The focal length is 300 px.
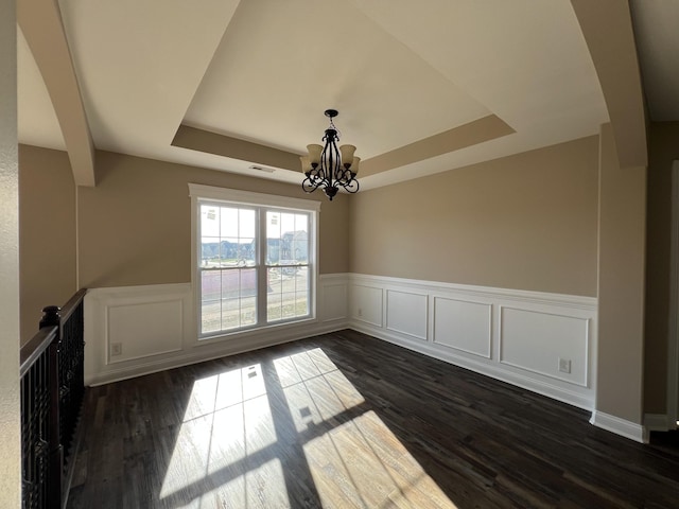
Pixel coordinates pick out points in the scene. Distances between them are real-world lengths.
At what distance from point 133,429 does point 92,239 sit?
1.96m

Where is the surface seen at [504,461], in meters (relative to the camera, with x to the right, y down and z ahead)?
(1.13, 1.43, 2.06)

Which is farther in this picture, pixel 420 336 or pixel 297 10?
pixel 420 336

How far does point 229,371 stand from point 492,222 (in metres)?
3.47

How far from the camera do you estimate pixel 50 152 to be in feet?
9.87

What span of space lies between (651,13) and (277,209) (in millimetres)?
3960

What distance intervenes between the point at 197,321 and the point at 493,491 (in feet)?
11.2

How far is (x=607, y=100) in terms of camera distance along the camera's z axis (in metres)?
1.90

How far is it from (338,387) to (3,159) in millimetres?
3047

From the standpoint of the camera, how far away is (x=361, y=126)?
9.95 ft

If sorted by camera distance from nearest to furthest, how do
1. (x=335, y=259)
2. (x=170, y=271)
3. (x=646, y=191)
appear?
(x=646, y=191) < (x=170, y=271) < (x=335, y=259)

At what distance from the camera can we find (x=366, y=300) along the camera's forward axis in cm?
501

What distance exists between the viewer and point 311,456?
2082mm

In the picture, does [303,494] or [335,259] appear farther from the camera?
[335,259]

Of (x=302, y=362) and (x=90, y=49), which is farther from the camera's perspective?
(x=302, y=362)

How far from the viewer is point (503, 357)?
3.32 meters

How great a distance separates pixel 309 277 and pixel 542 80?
3833 millimetres

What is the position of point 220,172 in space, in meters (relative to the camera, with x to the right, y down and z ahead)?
(-1.56, -1.07, 3.91)

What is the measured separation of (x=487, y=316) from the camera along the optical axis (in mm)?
3469

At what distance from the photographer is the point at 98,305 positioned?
10.4ft

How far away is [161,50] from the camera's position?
1.65 m

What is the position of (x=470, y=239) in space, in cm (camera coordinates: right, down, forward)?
(159, -19, 364)

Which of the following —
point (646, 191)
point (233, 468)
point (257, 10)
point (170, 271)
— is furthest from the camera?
point (170, 271)
